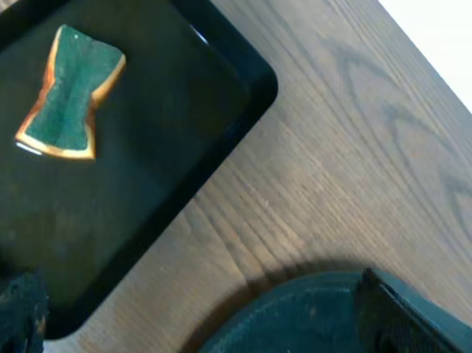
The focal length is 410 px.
Is the tray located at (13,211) right of the gripper or left of it? -> left
If the gripper moves 11 centimetres in the direction it points, is it still short of the tray, or not? (Y/N) -> Y
